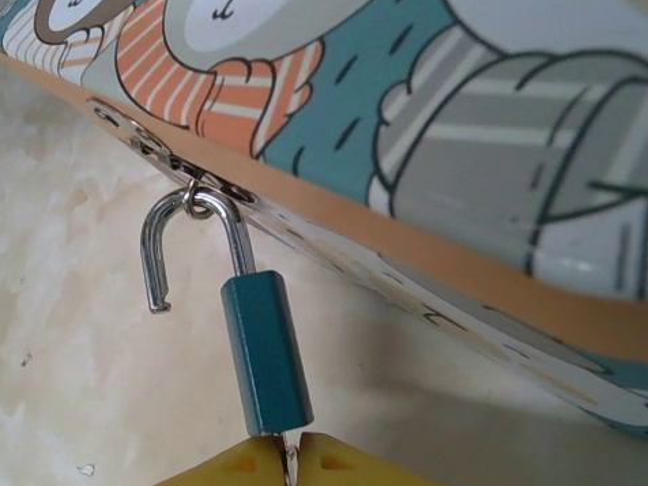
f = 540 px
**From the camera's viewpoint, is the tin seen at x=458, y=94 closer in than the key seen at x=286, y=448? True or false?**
True

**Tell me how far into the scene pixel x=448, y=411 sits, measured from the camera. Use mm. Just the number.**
106

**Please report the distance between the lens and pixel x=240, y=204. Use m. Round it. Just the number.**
0.11

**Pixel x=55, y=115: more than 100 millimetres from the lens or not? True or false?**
True

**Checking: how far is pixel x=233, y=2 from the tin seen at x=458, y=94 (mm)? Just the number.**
37

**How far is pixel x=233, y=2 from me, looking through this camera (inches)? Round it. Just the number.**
3

